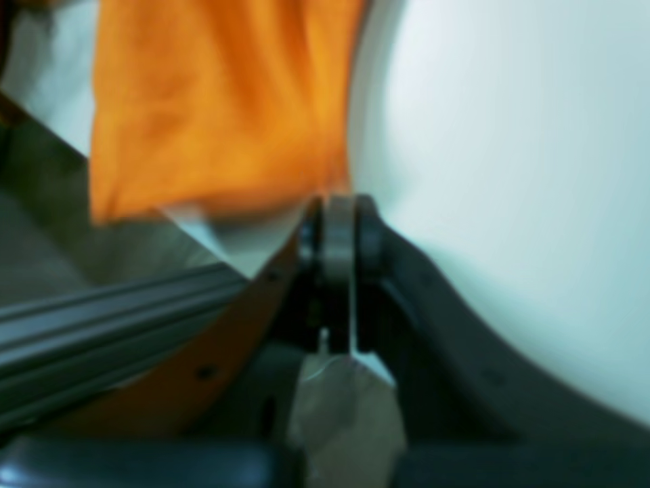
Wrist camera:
The point at column 484, row 257 is less than 6 cm from camera, true? Yes or no?
Answer:
No.
depth of the point at column 263, row 197
Answer:
17.2 cm.
Which one's nearer, the point at column 156, row 54 or the point at column 627, row 302?
Answer:
The point at column 627, row 302.
Could you check if the point at column 613, row 394 is closer to the camera than 8 cm? Yes or no?
Answer:
No.
The point at column 615, row 183 — depth?
Answer:
9.8 cm.
Looking at this photo, what's the depth of the point at column 132, row 291?
Answer:
34.0 cm.
Measure how far the point at column 484, row 257 and the point at column 615, row 183 are from each other.
Answer:
4.3 cm.
